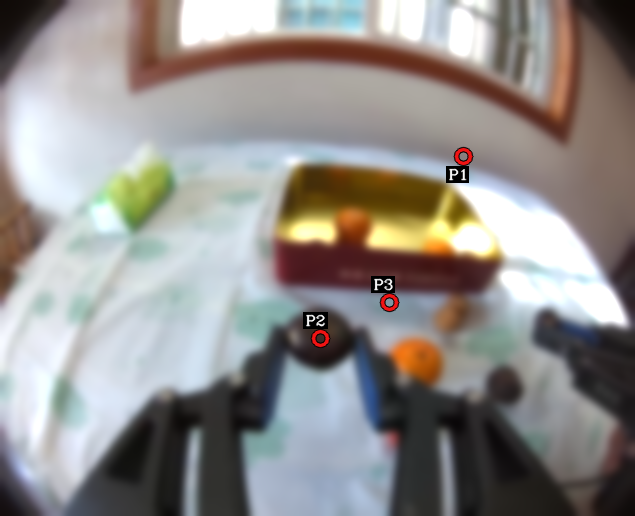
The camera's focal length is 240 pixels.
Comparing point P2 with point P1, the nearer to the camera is point P2.
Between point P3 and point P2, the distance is five inches.
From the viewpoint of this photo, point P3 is nine inches away.
